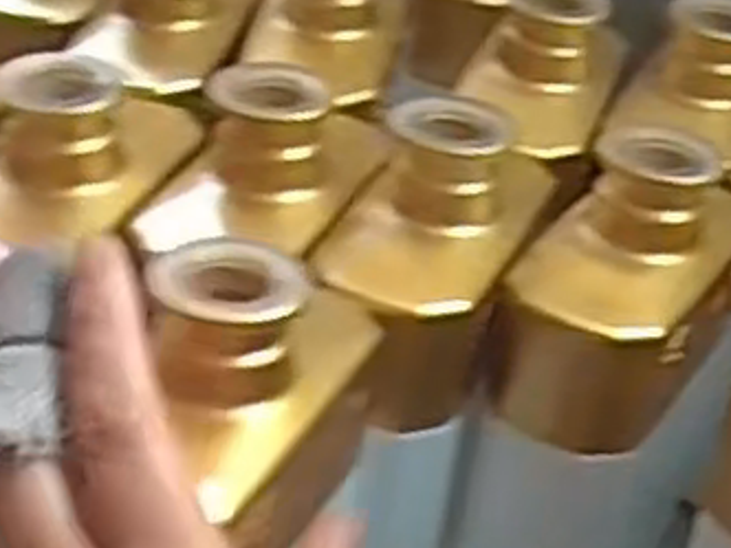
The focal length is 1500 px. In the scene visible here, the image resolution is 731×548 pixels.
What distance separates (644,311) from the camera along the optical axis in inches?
17.51

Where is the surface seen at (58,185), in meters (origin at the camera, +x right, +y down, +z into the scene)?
(-0.092, -0.026, 0.456)

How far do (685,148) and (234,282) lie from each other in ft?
0.522

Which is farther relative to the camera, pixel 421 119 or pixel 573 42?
pixel 573 42

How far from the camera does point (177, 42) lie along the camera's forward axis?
1.833 feet

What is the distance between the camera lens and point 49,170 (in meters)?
0.456

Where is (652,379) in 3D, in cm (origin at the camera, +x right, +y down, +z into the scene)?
(8.6, 3.2, 44.7)

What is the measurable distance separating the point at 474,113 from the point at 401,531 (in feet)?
0.429

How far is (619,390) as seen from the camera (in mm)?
443

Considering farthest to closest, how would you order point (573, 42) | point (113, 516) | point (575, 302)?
point (573, 42)
point (575, 302)
point (113, 516)

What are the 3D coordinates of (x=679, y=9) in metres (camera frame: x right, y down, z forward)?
(0.116, -0.097, 0.553)

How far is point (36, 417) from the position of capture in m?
0.315

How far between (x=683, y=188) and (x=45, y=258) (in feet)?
0.675

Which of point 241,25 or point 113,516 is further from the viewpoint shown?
point 241,25

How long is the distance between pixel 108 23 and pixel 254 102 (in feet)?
0.339

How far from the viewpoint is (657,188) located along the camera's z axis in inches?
17.82

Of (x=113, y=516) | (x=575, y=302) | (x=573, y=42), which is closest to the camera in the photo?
(x=113, y=516)

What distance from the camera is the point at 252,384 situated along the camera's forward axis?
14.67 inches

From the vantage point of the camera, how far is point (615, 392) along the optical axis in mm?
443

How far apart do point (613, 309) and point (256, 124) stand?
12.3cm

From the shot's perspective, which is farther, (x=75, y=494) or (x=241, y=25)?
(x=241, y=25)

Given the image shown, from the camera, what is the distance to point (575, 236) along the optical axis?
0.468 metres

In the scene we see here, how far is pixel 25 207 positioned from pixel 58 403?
154 mm
